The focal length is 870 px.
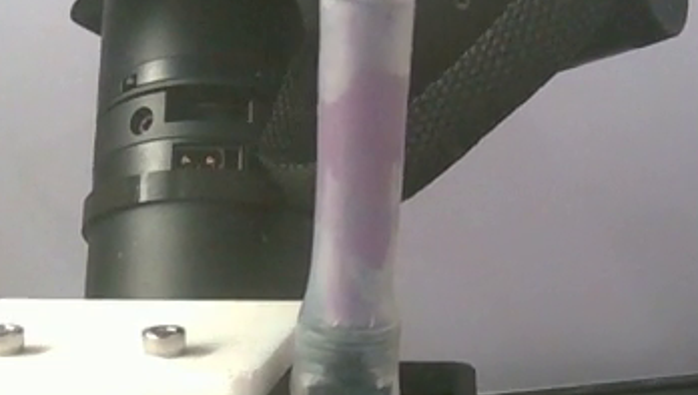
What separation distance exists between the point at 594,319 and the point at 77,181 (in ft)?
1.341

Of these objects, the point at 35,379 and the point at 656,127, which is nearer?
the point at 35,379

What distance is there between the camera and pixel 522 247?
65.2cm

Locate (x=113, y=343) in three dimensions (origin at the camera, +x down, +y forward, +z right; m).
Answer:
(0.018, 0.107, -0.030)

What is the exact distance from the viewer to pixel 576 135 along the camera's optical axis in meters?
0.615

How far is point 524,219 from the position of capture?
0.643 m

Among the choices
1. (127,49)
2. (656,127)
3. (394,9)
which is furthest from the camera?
(656,127)

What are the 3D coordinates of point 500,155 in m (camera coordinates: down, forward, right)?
(-0.028, 0.623, 0.105)

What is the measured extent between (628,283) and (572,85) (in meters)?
0.164

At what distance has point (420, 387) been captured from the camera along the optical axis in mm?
146

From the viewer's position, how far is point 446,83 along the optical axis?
0.153 meters

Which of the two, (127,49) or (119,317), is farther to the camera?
(127,49)

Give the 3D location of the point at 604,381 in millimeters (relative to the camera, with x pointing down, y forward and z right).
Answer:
(149, 697, 205)

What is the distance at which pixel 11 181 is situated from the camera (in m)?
0.653

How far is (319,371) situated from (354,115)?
0.099 feet

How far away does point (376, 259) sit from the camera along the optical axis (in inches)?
3.92

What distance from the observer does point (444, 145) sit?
16.0cm

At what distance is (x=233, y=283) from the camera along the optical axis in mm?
156

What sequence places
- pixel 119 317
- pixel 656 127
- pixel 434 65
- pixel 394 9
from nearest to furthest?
pixel 394 9
pixel 119 317
pixel 434 65
pixel 656 127

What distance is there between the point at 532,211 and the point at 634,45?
49.5 cm

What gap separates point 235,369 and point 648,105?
55.3 centimetres

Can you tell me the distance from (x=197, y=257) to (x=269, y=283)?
0.014m

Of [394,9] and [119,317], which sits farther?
[119,317]
